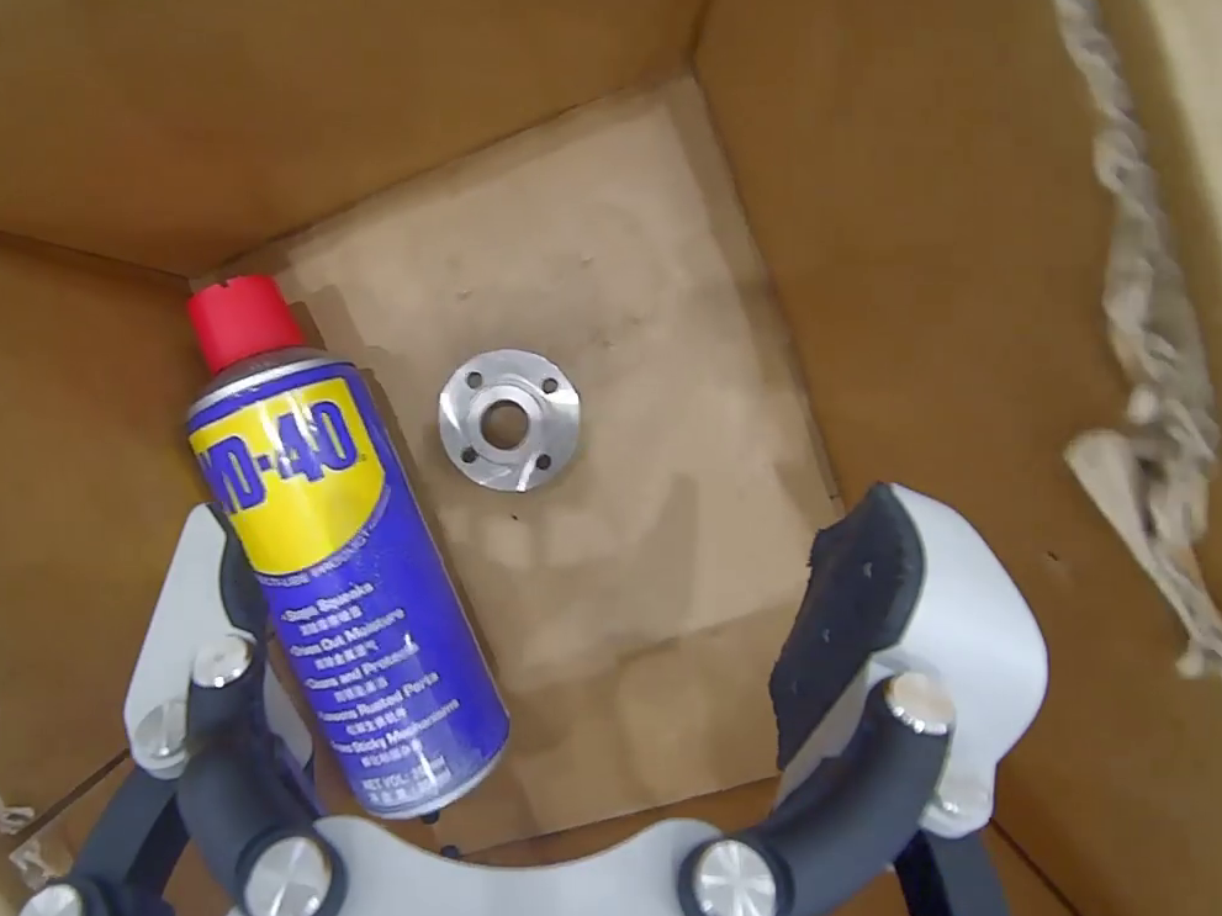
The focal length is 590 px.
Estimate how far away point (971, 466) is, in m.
0.141
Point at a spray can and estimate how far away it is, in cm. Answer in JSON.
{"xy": [343, 566], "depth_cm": 19.3}
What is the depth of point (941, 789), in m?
0.073
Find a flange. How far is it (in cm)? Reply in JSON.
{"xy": [512, 421], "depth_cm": 24.1}
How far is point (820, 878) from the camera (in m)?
0.060
